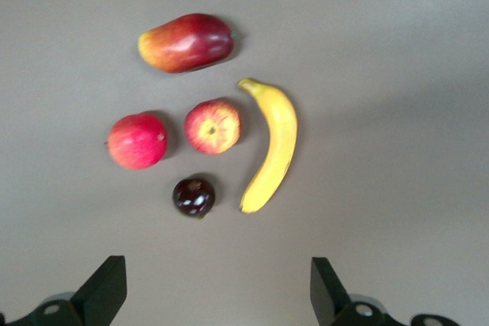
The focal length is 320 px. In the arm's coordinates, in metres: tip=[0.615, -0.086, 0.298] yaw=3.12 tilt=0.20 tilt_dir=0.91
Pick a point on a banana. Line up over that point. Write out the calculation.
Banana: at (272, 147)
Spot straight below the gripper: (255, 145)
Gap right in the picture ≈ 0.024 m
Gap up in the picture ≈ 0.006 m
Picture right, in the arm's axes = (cos(yaw), sin(yaw)) = (cos(3.12), sin(3.12)) = (-1.000, 0.022)
Picture up, in the arm's axes = (-sin(yaw), cos(yaw)) = (-0.022, -1.000)
Move = gap right × picture right + gap up × picture up = 0.024 × (-1.000, 0.022) + 0.006 × (-0.022, -1.000) = (-0.024, -0.005) m
Target = tip + move = (0.615, -0.086) + (-0.024, -0.005) = (0.591, -0.091) m
Distance to move = √((-0.024)² + (-0.005)²) = 0.025 m
Lined up before moving (within 0.02 m)? 0.025 ≥ 0.02, so no
